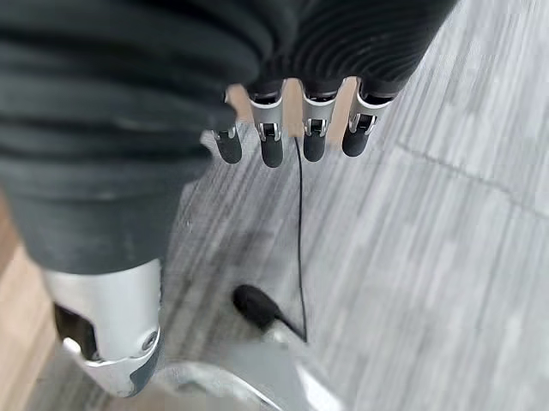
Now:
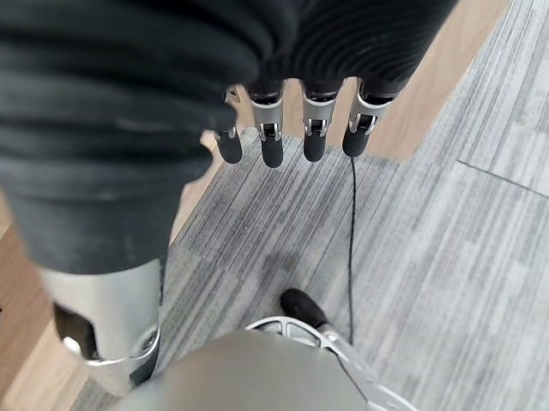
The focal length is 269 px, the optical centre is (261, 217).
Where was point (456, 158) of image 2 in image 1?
[395, 142]
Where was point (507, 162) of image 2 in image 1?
[440, 144]
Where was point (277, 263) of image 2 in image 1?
[226, 258]
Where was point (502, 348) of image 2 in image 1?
[437, 320]
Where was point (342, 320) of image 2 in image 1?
[295, 312]
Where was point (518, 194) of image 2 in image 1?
[450, 176]
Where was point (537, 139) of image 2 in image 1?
[467, 120]
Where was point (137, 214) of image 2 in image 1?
on the gripper
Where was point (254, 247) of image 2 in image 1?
[200, 245]
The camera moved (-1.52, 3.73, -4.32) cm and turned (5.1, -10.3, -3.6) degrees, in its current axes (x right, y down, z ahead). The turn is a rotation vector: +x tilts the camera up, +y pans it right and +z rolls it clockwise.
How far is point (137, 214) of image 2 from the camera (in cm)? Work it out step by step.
Match in image 1: it moves with the camera, so can't triangulate
Estimated depth ~ 5.6 cm
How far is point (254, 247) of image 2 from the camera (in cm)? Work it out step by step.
Match in image 1: (200, 245)
Lens distortion: small
With the camera's turn undone = (200, 245) rotated by (-5.1, 10.3, 3.6) degrees = (247, 266)
Shift in y = 266 - 247 = 19 px
Pixels from centre = 266 - 217 = 49 px
Depth = (focal length * move down - pixels from centre * move ahead) / shift = (269 * 3.73 - 49 * (-4.32)) / 19 = (1003.37 - (-211.68)) / 19 = 1215.05 / 19 = 63.9 cm
